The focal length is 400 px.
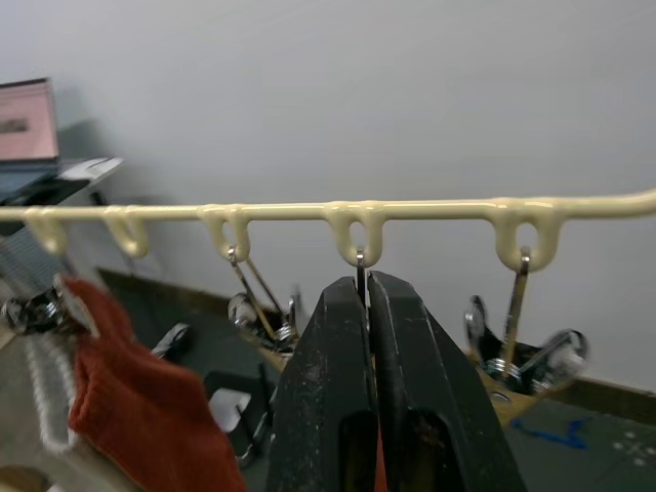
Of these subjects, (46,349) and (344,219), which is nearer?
(344,219)

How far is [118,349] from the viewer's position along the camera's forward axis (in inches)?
7.87

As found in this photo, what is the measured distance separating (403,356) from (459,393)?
0.010 m

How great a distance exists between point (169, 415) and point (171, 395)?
0.036 feet

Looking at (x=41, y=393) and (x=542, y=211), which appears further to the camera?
(x=41, y=393)

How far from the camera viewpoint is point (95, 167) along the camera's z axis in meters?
0.978

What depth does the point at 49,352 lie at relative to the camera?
181 millimetres

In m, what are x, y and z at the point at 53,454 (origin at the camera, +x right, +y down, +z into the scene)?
(-0.118, 0.091, 0.168)

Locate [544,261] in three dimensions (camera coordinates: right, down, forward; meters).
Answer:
(0.065, 0.006, 0.118)

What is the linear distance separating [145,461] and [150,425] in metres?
0.017

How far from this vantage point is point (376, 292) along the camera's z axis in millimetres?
89

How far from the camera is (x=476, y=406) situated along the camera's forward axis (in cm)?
6.1

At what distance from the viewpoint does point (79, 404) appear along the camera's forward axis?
171 mm

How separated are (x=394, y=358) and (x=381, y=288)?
0.84 inches

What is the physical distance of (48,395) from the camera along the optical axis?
17.8 cm

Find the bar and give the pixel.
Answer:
[431,210]

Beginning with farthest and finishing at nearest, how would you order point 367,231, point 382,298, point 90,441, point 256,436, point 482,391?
1. point 256,436
2. point 90,441
3. point 367,231
4. point 382,298
5. point 482,391

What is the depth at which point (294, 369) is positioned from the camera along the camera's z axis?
0.223 ft
